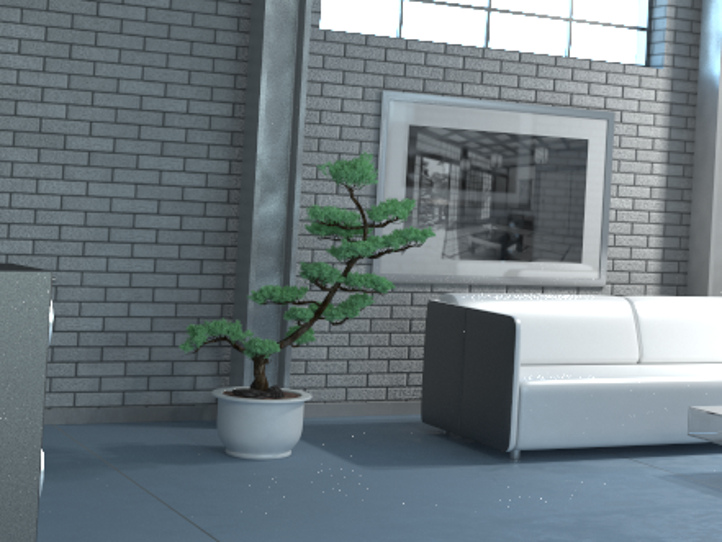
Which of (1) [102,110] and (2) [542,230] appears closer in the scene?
(1) [102,110]

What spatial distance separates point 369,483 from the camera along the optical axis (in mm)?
5981

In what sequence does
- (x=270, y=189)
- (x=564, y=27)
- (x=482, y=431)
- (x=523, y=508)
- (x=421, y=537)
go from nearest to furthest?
(x=421, y=537), (x=523, y=508), (x=482, y=431), (x=270, y=189), (x=564, y=27)

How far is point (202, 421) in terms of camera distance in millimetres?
7340

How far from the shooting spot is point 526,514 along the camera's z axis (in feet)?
18.1

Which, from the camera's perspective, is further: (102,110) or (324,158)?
(324,158)

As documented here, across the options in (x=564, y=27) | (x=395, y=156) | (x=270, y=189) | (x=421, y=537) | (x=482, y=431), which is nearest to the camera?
(x=421, y=537)

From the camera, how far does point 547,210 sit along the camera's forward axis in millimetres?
8120

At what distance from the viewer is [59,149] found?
6982 mm

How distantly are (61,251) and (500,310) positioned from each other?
6.99 feet

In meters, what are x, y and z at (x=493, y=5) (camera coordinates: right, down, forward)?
(0.75, -1.50, 8.13)

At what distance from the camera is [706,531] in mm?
5360

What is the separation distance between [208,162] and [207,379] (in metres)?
1.08

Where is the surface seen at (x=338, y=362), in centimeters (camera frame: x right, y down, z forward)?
(-11, 48, 767)

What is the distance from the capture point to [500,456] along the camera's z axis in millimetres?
6736

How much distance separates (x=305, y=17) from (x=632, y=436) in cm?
257

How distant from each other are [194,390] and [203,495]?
5.74ft

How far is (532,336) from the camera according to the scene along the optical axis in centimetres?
722

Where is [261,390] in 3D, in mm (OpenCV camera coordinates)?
(-434, 521, 6488)

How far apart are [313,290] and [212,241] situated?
0.61 metres

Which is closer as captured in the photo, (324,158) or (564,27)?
(324,158)

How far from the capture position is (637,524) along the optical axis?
5.42m

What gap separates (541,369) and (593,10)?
2505 mm
